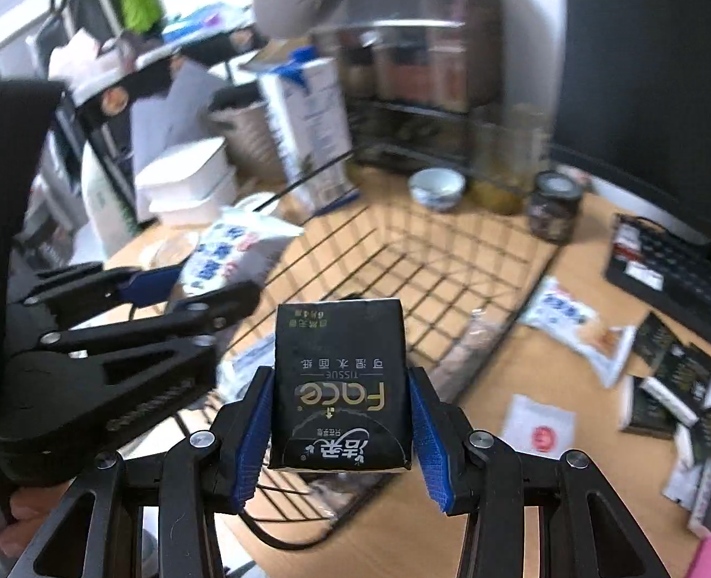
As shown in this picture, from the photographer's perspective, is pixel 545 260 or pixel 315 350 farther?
pixel 545 260

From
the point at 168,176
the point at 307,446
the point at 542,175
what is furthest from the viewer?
the point at 168,176

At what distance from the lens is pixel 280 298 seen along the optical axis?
1.172ft

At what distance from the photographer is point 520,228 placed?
1.229 ft

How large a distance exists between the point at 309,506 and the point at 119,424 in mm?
194

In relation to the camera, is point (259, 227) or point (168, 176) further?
point (168, 176)

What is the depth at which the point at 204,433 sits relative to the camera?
2.94 inches

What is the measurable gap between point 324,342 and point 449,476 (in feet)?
0.210

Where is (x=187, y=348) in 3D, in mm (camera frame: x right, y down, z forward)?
(-54, 19, 99)

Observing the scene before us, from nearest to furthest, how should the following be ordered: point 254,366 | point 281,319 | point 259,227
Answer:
point 281,319 < point 259,227 < point 254,366

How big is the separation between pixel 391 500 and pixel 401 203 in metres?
0.352

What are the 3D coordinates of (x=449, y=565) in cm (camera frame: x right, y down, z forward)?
(6.9, 19.1, 16.9)

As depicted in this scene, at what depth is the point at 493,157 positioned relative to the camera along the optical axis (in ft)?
1.134

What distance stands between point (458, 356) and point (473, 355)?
1.3 centimetres

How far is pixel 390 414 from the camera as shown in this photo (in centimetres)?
10.3

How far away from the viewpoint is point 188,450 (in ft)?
0.220

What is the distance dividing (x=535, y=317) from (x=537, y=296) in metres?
0.023

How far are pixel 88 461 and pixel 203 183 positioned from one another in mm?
446

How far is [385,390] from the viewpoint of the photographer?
0.106 metres

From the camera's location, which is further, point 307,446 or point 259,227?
point 259,227

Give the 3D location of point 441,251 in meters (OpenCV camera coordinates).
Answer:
(0.096, -0.042, 0.368)

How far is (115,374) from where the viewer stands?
7.9 centimetres

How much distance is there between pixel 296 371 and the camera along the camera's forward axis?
0.111 meters
